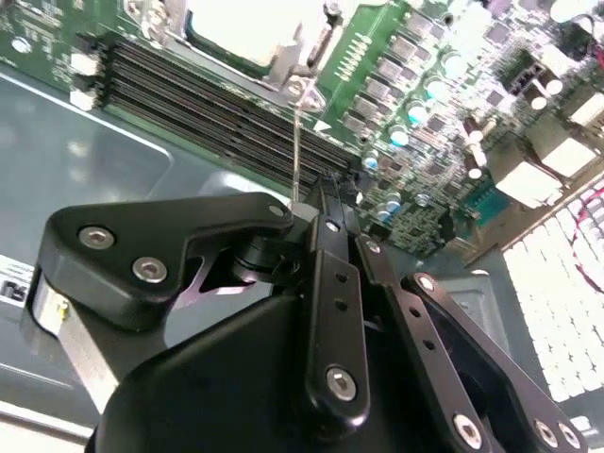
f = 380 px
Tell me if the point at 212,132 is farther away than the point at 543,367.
Yes
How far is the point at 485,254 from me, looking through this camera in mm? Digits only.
200
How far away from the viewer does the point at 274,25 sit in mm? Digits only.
160
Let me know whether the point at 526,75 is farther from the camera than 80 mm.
Yes
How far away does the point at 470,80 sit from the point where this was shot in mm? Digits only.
171
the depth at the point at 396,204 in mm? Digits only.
214
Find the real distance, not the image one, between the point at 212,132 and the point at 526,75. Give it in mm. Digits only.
154
